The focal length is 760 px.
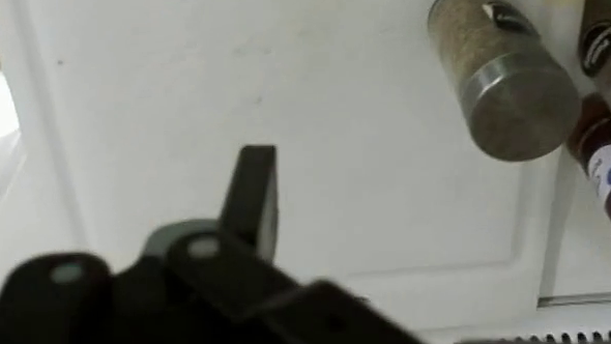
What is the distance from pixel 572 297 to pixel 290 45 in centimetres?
30.6

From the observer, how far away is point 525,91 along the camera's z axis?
11.16 inches

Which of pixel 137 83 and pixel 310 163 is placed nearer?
pixel 137 83

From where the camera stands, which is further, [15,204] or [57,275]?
[15,204]

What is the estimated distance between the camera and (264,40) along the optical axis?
36.6 cm

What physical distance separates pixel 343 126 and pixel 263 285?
0.967 ft

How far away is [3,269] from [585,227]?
0.53 m

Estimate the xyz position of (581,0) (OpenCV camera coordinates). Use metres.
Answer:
(0.135, -0.084, 0.361)

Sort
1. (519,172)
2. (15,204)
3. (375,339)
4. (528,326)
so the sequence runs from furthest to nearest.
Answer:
(15,204), (528,326), (519,172), (375,339)

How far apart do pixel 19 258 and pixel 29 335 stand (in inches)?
27.27

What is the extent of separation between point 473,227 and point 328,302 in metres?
0.36

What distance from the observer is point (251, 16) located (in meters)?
0.36

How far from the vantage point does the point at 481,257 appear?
0.46 meters

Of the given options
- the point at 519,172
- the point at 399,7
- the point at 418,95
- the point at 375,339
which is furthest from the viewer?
the point at 519,172

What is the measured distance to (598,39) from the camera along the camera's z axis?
37.0 centimetres

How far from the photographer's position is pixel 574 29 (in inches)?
14.57

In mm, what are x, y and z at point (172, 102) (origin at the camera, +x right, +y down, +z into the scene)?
(-67, -36, 385)

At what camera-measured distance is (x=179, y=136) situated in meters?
0.40

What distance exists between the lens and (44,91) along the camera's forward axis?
1.249ft

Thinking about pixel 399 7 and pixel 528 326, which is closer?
pixel 399 7

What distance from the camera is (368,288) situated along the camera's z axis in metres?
0.47

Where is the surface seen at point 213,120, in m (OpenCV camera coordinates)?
(-0.047, -0.027, 0.393)

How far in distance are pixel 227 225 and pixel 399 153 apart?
0.957ft
